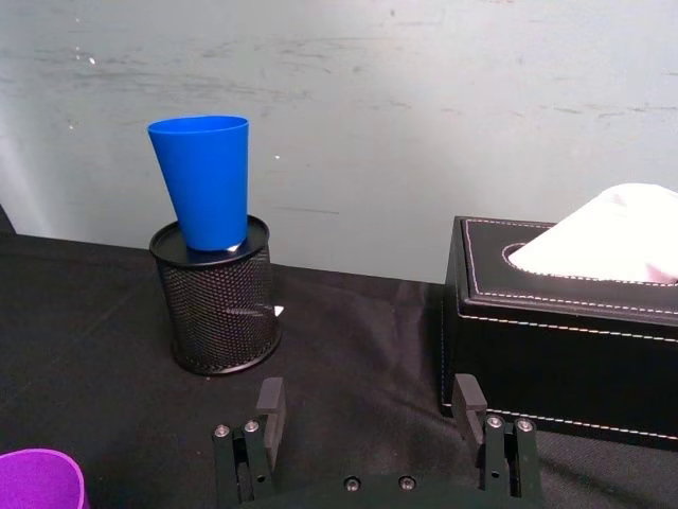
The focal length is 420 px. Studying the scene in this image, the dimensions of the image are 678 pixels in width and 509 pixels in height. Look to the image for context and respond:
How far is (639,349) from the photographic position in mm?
226

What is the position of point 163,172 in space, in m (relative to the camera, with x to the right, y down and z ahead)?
(-0.111, -0.053, 0.264)

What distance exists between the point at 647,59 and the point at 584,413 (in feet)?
1.563

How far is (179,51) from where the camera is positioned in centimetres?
64.7

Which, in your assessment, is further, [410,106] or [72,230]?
[72,230]

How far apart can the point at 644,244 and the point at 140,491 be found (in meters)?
0.332

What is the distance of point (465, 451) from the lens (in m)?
0.255

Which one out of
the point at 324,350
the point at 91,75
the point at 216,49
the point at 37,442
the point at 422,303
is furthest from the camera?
the point at 91,75

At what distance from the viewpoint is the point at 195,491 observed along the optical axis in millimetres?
233

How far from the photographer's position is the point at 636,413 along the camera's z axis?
24.7 centimetres

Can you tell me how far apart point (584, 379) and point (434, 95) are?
0.454m

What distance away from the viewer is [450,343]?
0.271 meters

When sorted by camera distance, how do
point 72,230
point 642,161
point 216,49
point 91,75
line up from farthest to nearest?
point 72,230
point 91,75
point 216,49
point 642,161

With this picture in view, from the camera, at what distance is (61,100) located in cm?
74.3

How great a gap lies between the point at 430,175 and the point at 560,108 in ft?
0.635

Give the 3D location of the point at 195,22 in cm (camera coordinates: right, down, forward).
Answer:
(-21.4, -34.9, 62.1)

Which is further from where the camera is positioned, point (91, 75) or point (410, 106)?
point (91, 75)

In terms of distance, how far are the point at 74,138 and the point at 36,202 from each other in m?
0.210

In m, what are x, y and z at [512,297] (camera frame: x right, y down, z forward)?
(0.099, 0.024, 0.238)

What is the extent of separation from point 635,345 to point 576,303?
0.036m

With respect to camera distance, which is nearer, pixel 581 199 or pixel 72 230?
pixel 581 199

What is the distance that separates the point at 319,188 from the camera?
0.699 m

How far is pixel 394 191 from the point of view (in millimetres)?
669
